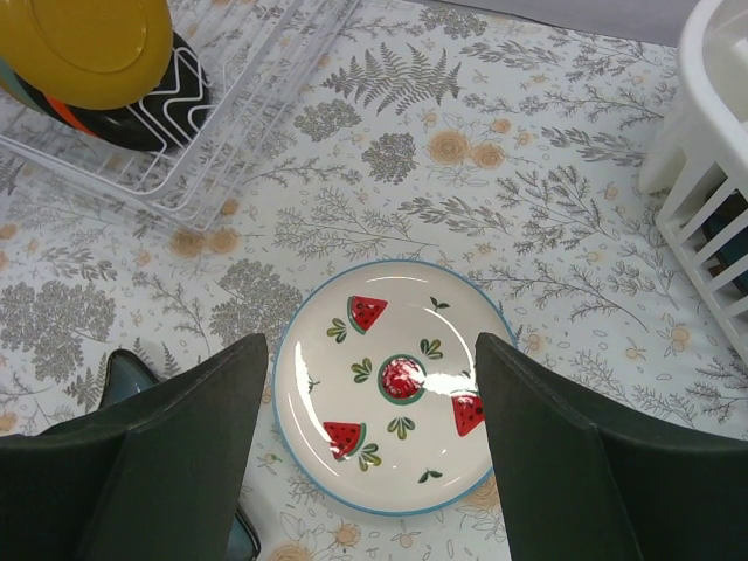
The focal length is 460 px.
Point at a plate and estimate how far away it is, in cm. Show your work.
Location: (378, 403)
Opposite edges: (366, 511), (410, 262)
Size in the image = sqrt((410 - 366)**2 + (511 - 262)**2) = 253 px
Actual size ~ 20.5 cm
Distance = focal length * actual size / size in the image = 460 * 20.5 / 253 = 37.3 cm
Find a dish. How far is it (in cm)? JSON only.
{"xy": [91, 53], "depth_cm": 38.7}
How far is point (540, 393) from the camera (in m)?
0.093
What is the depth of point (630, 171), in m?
0.429
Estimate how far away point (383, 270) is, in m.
0.409
